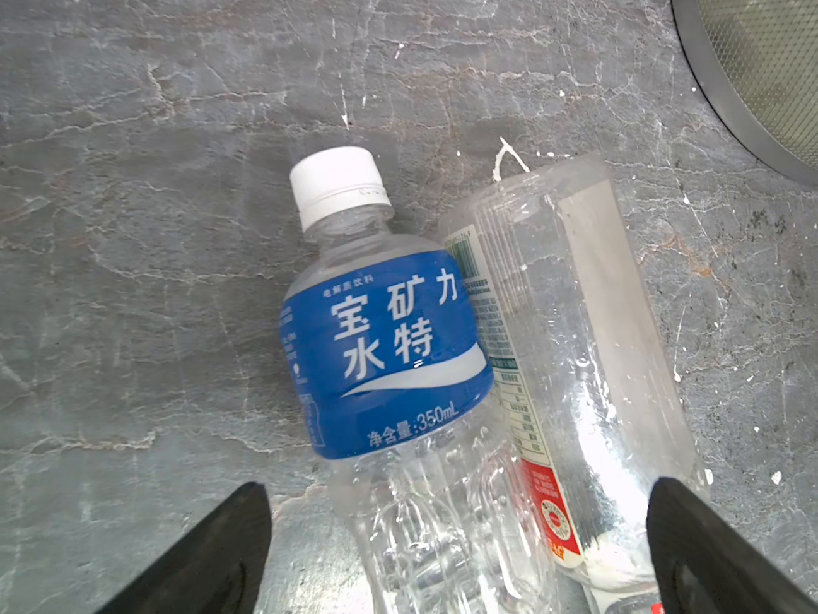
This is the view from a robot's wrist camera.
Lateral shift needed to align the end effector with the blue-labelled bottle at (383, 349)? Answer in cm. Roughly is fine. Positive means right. -2
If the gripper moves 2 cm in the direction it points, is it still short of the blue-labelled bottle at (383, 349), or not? Yes.
